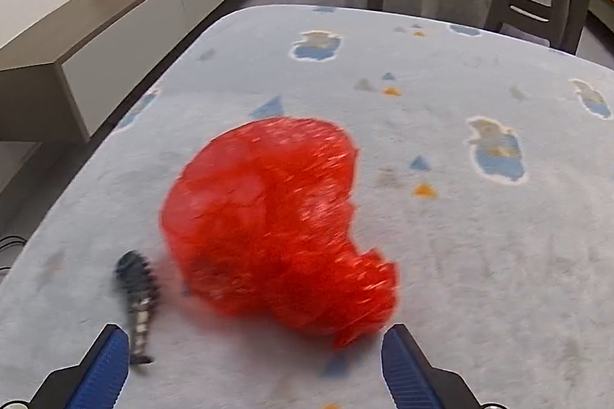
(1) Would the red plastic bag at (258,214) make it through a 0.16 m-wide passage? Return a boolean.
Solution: true
